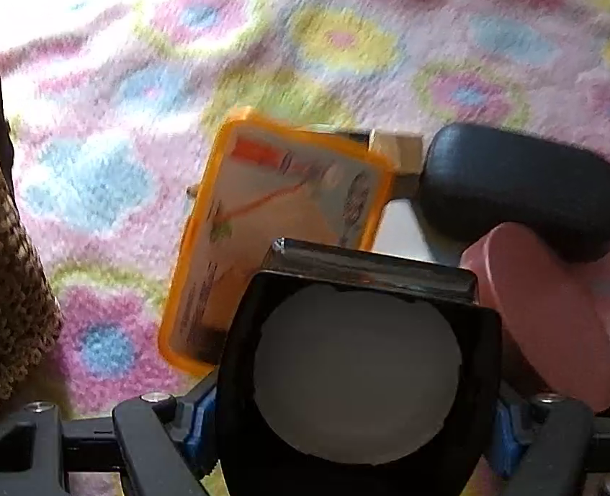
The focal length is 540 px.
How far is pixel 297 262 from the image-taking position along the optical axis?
0.111 meters

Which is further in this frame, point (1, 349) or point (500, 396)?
point (1, 349)

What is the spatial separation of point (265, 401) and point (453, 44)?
8.65 inches

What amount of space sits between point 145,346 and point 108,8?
0.192 metres

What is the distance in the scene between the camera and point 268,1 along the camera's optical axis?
0.261 metres

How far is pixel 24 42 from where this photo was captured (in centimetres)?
25.2

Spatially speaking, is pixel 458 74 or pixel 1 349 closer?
pixel 1 349

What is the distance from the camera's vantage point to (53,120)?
0.749 feet

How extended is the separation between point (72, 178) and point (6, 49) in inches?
4.28

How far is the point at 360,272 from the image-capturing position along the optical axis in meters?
0.109

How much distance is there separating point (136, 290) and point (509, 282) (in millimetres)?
131

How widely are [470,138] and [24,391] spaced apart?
19.3cm

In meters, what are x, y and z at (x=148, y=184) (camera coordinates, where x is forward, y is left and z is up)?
(0.214, 0.064, 0.026)

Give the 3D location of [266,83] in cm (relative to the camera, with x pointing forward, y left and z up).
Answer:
(24.3, 1.9, 7.6)

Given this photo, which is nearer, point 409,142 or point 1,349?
point 1,349

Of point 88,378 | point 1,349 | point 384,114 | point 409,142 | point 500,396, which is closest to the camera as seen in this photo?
point 500,396

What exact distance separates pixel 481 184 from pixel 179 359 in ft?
0.400

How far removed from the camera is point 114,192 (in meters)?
0.211

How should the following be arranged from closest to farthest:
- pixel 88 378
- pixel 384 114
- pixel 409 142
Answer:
pixel 88 378 → pixel 409 142 → pixel 384 114

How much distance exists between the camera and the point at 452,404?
4.16 inches

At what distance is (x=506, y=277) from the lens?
0.164m

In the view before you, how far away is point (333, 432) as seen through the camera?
109mm

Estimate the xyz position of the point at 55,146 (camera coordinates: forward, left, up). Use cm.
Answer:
(22.1, 11.3, 4.5)
